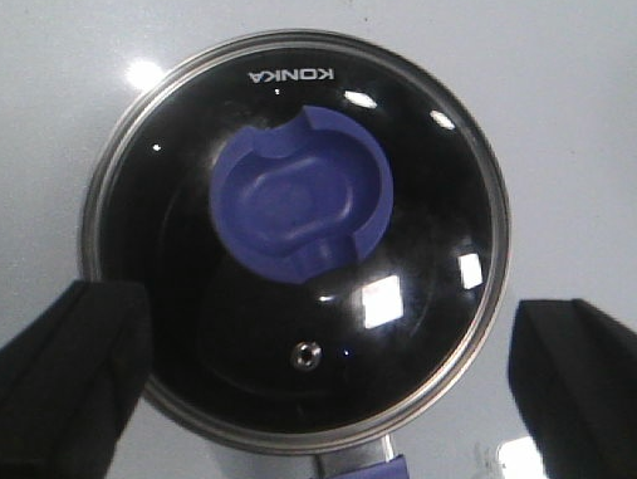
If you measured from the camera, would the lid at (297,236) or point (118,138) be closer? the lid at (297,236)
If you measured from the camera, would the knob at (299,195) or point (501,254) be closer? the knob at (299,195)
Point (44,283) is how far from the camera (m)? 0.328 m
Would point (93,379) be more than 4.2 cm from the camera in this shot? yes
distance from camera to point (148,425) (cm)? 31.7 cm
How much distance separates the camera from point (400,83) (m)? 0.252 m
